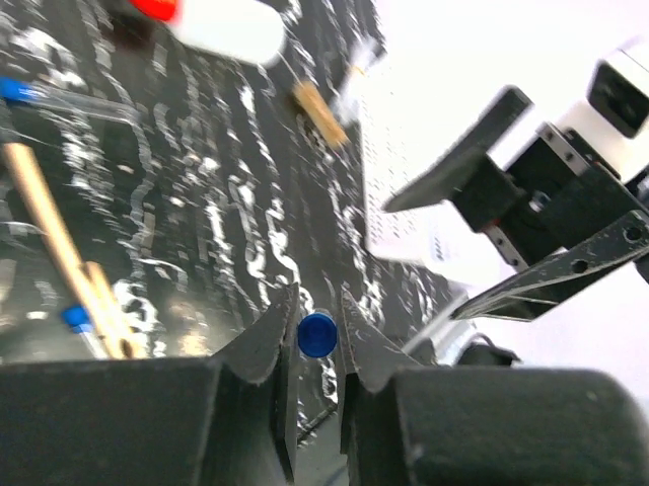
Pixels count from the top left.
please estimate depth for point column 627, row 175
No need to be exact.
approx. 27 centimeters

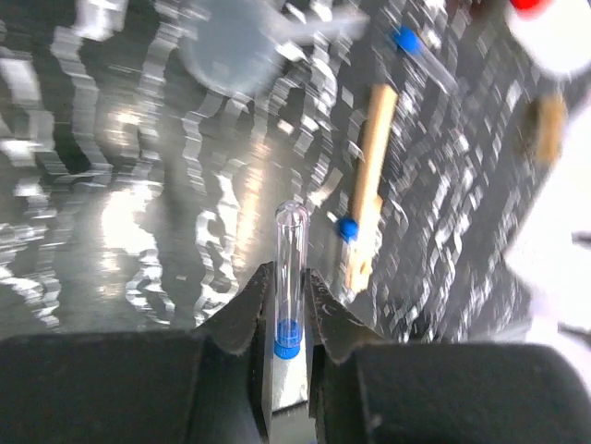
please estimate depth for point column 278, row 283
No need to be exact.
approx. 15 centimeters

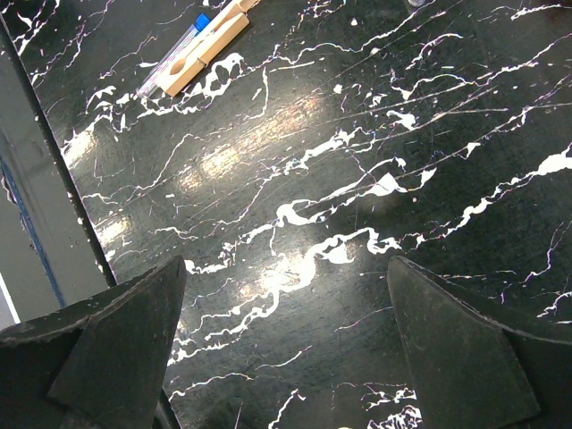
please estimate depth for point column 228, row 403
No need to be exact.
approx. 30 centimeters

